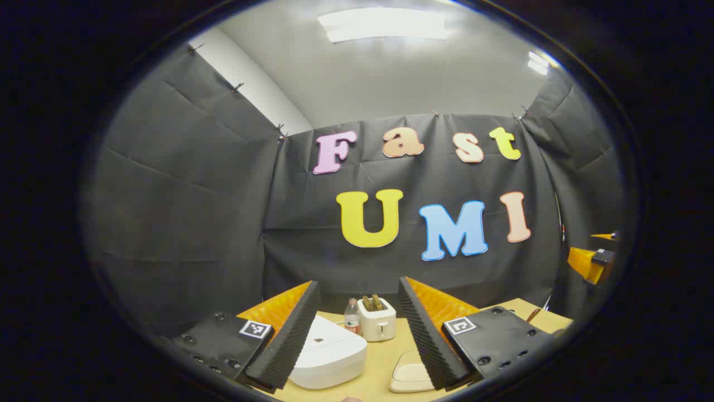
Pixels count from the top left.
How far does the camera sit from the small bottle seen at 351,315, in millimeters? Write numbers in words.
Six hundred millimetres
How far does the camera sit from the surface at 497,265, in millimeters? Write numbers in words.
Seven hundred nine millimetres
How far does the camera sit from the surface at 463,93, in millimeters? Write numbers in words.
One thousand seven hundred fifty-four millimetres
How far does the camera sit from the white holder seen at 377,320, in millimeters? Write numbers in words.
Five hundred forty-eight millimetres
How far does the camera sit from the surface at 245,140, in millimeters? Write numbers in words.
Nine hundred ninety millimetres
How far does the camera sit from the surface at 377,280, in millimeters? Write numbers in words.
Eight hundred fifty-one millimetres
